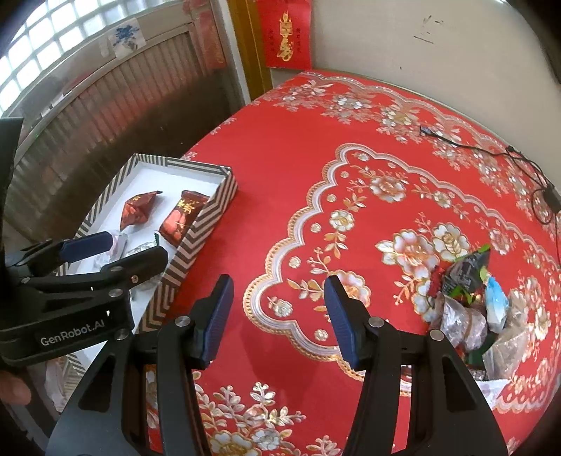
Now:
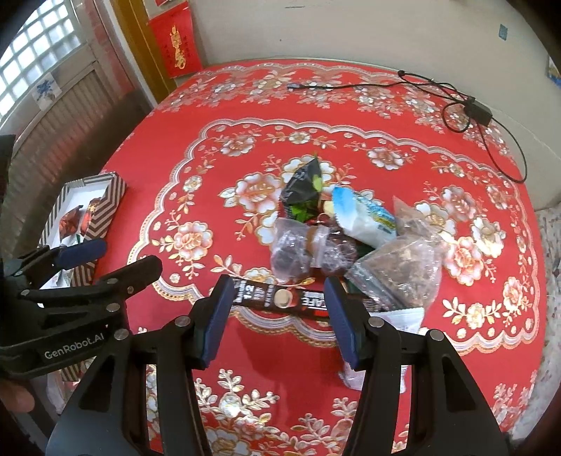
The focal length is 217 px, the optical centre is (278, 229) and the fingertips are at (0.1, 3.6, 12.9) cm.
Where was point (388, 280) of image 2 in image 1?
[499, 360]
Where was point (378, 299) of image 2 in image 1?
[488, 371]
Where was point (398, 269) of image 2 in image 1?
[508, 352]
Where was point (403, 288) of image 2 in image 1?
[505, 366]
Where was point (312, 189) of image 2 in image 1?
[480, 279]
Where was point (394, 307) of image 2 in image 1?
[492, 378]
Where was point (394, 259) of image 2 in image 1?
[508, 345]
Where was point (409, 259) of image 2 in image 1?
[514, 345]
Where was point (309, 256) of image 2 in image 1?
[463, 337]
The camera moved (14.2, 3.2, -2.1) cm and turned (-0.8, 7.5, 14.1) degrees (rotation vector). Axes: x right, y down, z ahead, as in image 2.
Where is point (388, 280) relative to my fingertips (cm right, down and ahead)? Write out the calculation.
Match in image 1: (499, 360)
Lens distortion: too large to triangulate
Depth by eye ≈ 14.0 cm
Right of the camera ≈ 8.0 cm
Down from the camera ≈ 3.7 cm
From the fingertips = (right, down, depth) - fingertips = (8.0, 3.7, 14.0) - (0.1, 3.6, 12.9) = (7.9, 0.1, 1.1) cm
Is that point where the fingertips would close? no
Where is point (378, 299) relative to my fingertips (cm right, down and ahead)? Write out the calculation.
Match in image 1: (488, 371)
Lens distortion: too large to triangulate
Depth by eye ≈ 14.4 cm
Right of the camera ≈ 7.5 cm
Down from the camera ≈ 5.2 cm
From the fingertips = (right, down, depth) - fingertips = (7.5, 5.2, 14.4) - (0.1, 3.6, 12.9) = (7.4, 1.6, 1.5) cm
Is that point where the fingertips would close? no
